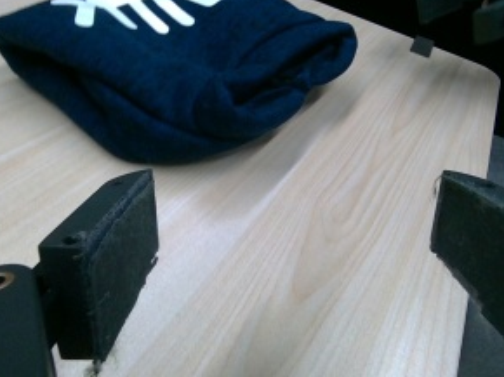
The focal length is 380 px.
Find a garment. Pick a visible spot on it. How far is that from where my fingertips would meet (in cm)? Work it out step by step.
Where the fingertips would meet: pixel (294, 193), depth ≈ 11.4 cm
Garment: pixel (174, 56), depth ≈ 22.6 cm
Ahead = object depth - fingertip depth = 22.6 - 11.4 = 11.2 cm
Right of the fingertips ≈ -6.2 cm
Down from the fingertips ≈ -7.5 cm
Straight-line distance = √(ahead² + right² + down²) = √(11.2² + (-6.2)² + (-7.5)²) = 14.8 cm
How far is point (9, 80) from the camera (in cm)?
23.5
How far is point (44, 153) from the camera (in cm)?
19.6
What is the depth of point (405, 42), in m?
0.404
